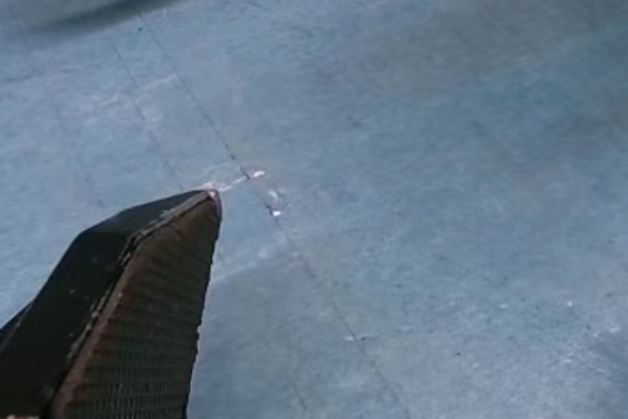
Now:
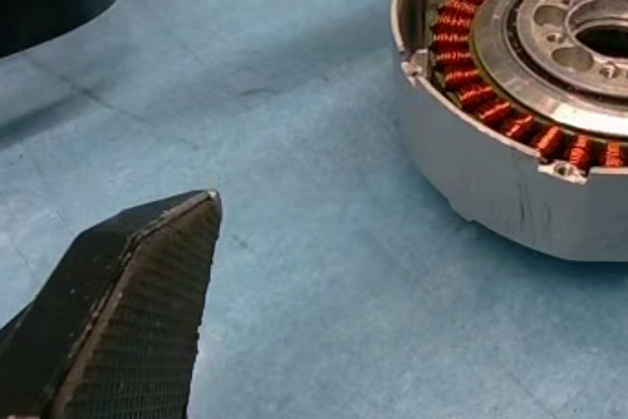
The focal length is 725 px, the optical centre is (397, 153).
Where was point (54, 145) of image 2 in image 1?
[171, 21]
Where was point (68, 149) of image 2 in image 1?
[185, 25]
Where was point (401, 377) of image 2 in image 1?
[513, 258]
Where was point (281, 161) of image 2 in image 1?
[393, 54]
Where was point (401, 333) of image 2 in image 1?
[513, 218]
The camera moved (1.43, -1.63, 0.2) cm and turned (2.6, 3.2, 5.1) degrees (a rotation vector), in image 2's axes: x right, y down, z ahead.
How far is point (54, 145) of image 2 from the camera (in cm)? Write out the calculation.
In image 1: (171, 21)
Lens distortion: small
Corrected for the turn = (171, 21) rotated by (-2.6, -3.2, -5.1) degrees = (118, 75)
Shift in y = 75 - 145 = -70 px
Pixels from centre = 75 - 153 = -78 px
Depth = (focal length * move down - pixels from centre * move ahead) / shift = (725 * (-1.63) - (-78) * 0.2) / (-70) = (-1181.75 - (-15.6)) / (-70) = -1166.15 / (-70) = 16.7 cm
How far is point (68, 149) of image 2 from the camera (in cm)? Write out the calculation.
In image 1: (185, 25)
Lens distortion: small
Corrected for the turn = (185, 25) rotated by (-2.6, -3.2, -5.1) degrees = (133, 78)
Shift in y = 78 - 149 = -71 px
Pixels from centre = 78 - 153 = -75 px
Depth = (focal length * move down - pixels from centre * move ahead) / shift = (725 * (-1.63) - (-75) * 0.2) / (-71) = (-1181.75 - (-15)) / (-71) = -1166.75 / (-71) = 16.4 cm
